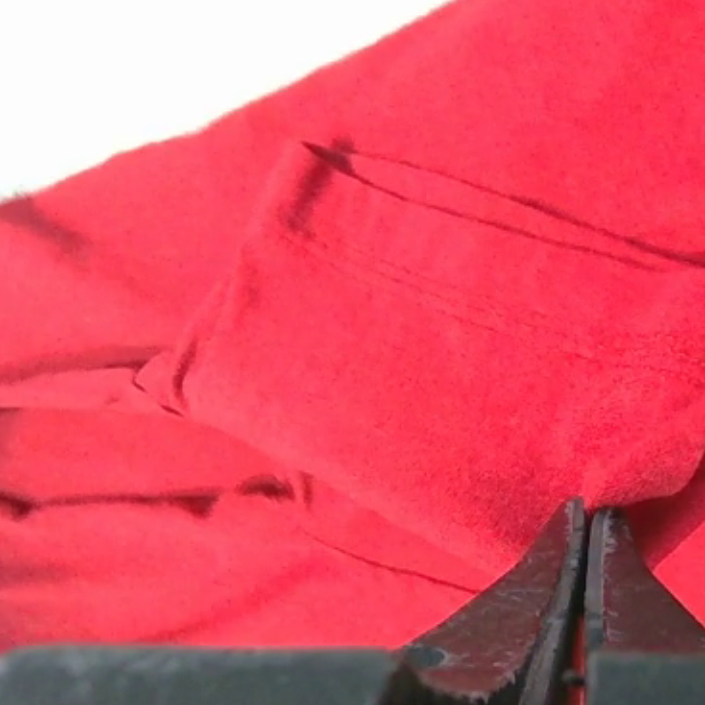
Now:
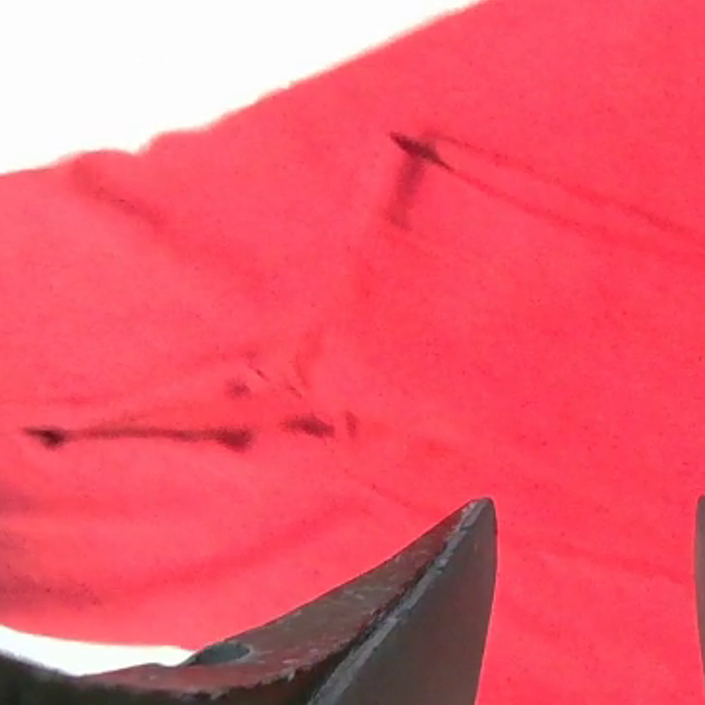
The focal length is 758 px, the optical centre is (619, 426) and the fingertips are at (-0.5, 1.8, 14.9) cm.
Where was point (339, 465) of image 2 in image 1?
[299, 524]
